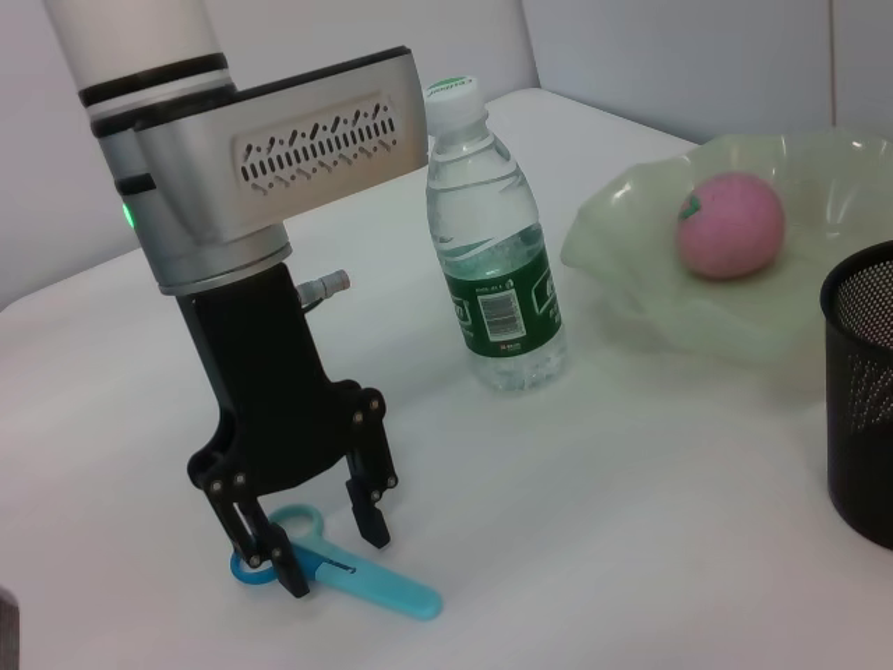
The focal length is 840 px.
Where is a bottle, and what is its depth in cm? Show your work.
Position in the image: (489, 267)
Edges: (448, 78), (525, 389)
Span in pixels = √((525 − 448)² + (389 − 78)²) = 320 px
Physical span ≈ 17.9 cm
Depth = focal length × physical span ÷ span in pixels = 840 × 17.9 ÷ 320 = 47.0 cm
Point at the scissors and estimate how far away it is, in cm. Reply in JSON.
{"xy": [366, 581], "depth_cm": 40.2}
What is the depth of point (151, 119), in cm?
29.9
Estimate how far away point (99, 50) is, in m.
0.295
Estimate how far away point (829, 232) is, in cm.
53.4
